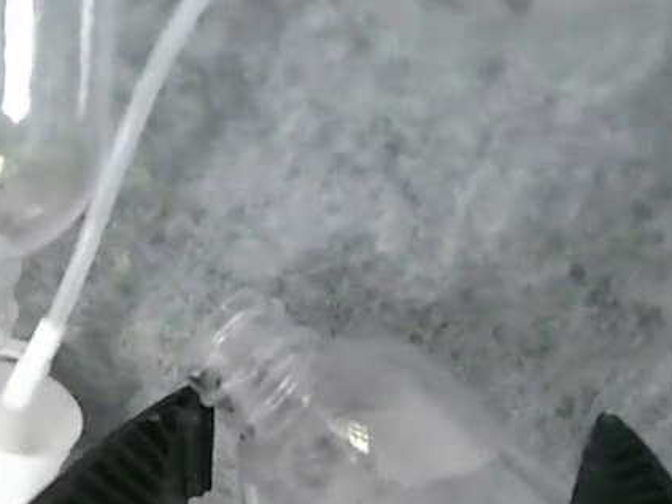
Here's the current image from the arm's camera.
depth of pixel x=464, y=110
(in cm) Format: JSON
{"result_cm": 12.4}
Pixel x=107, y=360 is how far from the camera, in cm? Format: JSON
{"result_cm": 13.0}
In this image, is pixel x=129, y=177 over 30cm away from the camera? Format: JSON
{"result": false}
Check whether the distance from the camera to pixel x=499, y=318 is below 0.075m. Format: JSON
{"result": false}
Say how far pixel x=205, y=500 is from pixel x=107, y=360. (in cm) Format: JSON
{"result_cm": 3.5}
